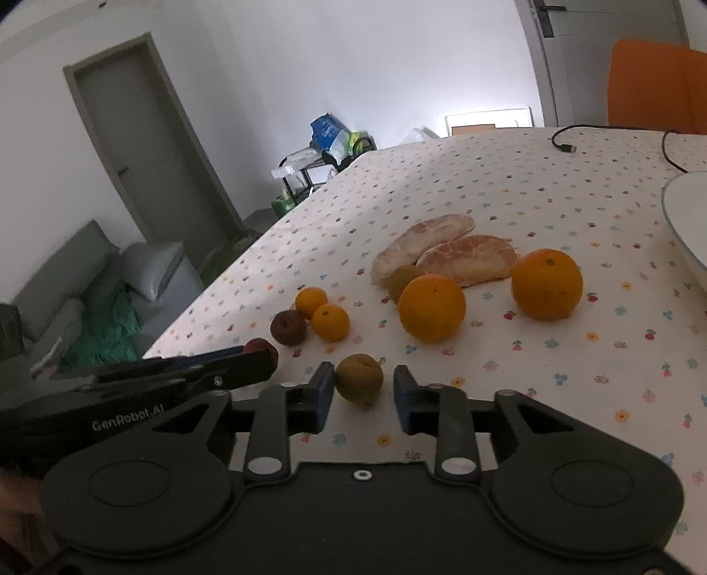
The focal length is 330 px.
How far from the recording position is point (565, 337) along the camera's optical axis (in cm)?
15.7

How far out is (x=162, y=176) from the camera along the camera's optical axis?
2.09 metres

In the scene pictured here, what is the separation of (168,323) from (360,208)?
4.504 feet

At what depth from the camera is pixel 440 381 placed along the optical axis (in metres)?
0.17

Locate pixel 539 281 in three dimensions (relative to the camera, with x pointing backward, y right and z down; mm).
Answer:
(-159, 94, -6)

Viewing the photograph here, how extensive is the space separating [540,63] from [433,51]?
1.784ft

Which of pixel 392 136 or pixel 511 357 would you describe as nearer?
pixel 511 357

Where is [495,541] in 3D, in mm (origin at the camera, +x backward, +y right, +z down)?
(-36, 20, 38)

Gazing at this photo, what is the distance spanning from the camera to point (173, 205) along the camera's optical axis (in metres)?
2.21

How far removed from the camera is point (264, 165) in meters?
2.36

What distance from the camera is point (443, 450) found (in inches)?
2.47

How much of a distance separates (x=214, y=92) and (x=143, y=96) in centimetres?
60.1

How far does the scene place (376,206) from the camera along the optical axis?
37.1cm

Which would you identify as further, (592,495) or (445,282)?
(445,282)

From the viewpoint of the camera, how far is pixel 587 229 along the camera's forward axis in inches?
8.46

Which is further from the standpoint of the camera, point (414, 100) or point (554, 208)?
point (414, 100)

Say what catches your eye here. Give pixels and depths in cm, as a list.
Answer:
- green-brown fruit (358, 376): 14.4 cm
- dark brown fruit (288, 327): 22.2 cm

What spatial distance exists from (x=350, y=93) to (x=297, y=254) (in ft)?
5.77
